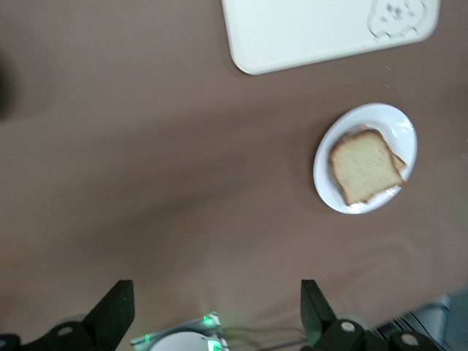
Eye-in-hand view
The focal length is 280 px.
For a two-finger grasp, how wide is the top slice located at (364, 171)?
~0.105 m
From where this photo was taken, how far away is the top slice located at (364, 171)?
~0.522 m
Along the viewing direction, how far away is the plate located at (384, 117)?
~0.522 m
